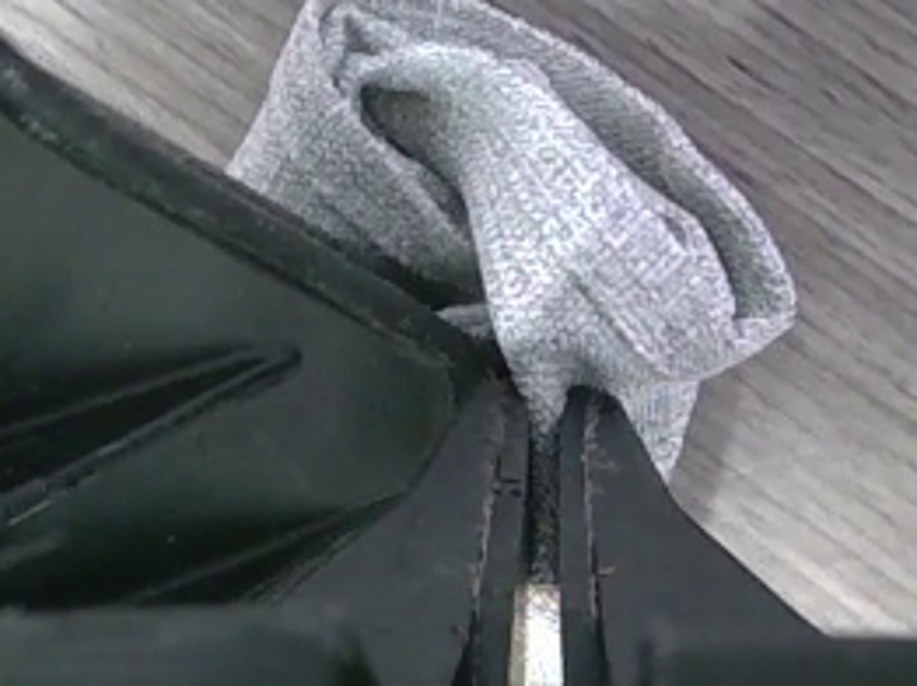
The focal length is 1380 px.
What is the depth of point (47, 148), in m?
0.111
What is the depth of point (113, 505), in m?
0.126
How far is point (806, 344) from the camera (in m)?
0.165
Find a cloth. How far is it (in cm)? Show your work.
Pixel: (435, 131)
Opposite edges: (299, 22), (727, 366)
Size in pixels = sqrt((727 - 299)^2 + (366 - 22)^2) = 549 px
Actual size: about 6.2 cm
Depth = focal length * actual size / size in pixels = 1380 * 6.2 / 549 = 15.6 cm
